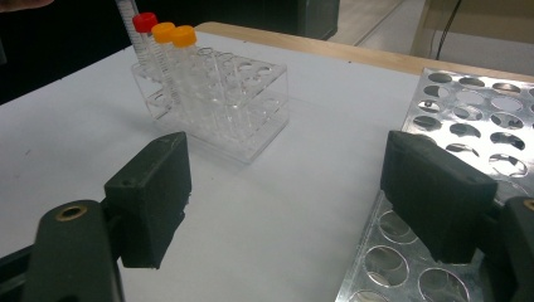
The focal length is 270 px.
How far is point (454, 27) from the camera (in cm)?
123.2
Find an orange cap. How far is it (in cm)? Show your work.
Position in the image: (183, 34)
Opposite edges: (171, 39), (195, 33)
Apparent size = sqrt((195 - 171)**2 + (39 - 33)**2) = 25 px
Physical size ~ 2.0 cm
Depth = focal length * physical size / apparent size = 270 * 2.0 / 25 = 21.6 cm
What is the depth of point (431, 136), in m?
0.184
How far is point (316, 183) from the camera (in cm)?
25.7
